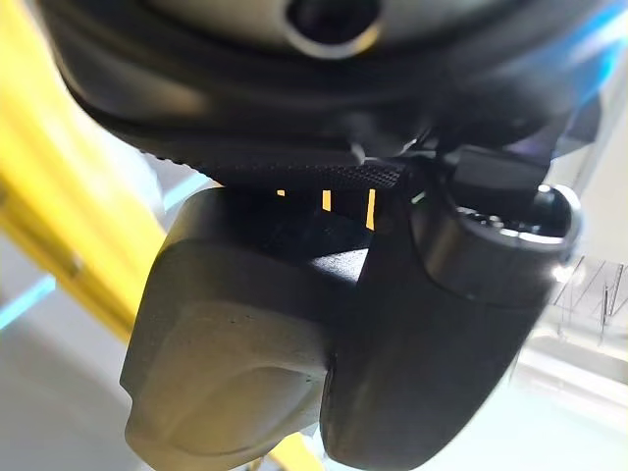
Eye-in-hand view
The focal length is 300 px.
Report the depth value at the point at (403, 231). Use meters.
0.068 m.
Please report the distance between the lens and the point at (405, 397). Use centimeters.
I'd say 7.2 cm.
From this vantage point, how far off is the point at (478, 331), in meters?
0.064 m.
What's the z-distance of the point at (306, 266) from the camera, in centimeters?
I'd estimate 8.3 cm.
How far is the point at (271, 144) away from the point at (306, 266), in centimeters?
roughly 3.5 cm
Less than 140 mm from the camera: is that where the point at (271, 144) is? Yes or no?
yes
